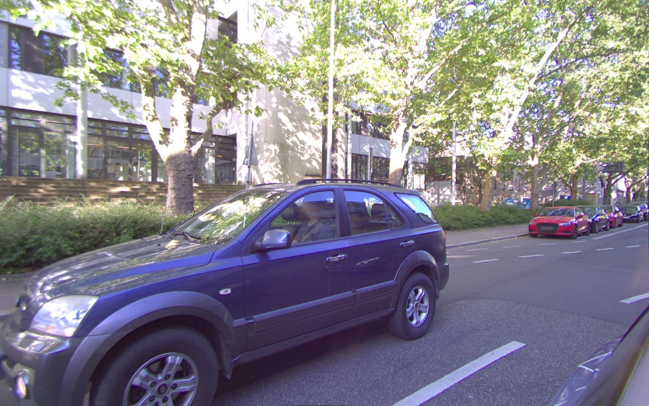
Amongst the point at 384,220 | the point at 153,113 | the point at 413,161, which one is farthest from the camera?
the point at 413,161

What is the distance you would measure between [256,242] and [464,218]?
15010 millimetres

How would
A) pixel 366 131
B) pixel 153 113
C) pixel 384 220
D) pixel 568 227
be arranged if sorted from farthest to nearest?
1. pixel 366 131
2. pixel 568 227
3. pixel 153 113
4. pixel 384 220

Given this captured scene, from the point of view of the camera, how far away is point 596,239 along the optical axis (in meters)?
13.7

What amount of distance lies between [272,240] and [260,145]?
1550cm

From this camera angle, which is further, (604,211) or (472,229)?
(604,211)

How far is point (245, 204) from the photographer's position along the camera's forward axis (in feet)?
10.3

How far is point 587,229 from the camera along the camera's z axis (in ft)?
52.0

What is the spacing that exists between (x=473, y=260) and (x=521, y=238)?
7.59 m

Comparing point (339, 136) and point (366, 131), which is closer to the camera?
point (339, 136)

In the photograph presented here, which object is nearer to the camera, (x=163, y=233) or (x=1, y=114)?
(x=163, y=233)

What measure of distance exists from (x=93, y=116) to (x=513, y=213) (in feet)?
82.8

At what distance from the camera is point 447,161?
49892 mm

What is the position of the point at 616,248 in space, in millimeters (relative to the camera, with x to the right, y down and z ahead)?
(9736, 1556, 11044)

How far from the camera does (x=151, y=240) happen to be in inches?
106

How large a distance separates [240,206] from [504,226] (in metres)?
19.1

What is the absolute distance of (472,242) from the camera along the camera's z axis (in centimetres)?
1281

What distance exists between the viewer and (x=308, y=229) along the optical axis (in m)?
3.52

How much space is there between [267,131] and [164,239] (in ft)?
55.3

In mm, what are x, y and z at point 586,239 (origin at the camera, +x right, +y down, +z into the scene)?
(11000, 1589, 13878)

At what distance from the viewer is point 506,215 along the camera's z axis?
19689 mm

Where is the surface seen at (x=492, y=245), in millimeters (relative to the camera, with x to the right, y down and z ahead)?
(6327, 1622, 12342)

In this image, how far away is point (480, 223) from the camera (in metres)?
17.8
